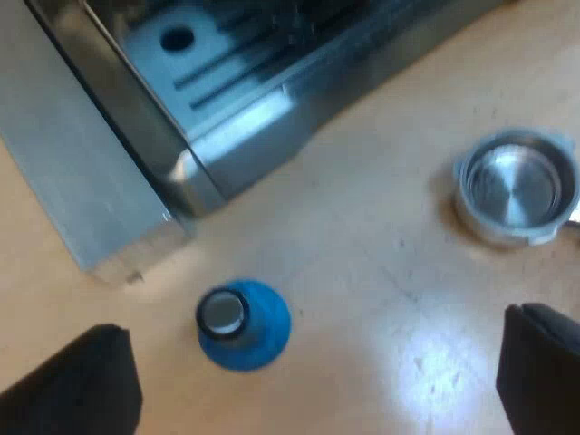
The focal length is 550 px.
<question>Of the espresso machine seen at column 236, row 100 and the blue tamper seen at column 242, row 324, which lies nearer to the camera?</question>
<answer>The blue tamper.</answer>
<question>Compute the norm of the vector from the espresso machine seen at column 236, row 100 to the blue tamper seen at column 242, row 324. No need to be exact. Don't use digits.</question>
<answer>Five inches.</answer>
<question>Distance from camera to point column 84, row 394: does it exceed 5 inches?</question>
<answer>Nope.</answer>
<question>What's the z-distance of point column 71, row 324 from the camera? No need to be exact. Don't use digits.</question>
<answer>Twelve inches.</answer>
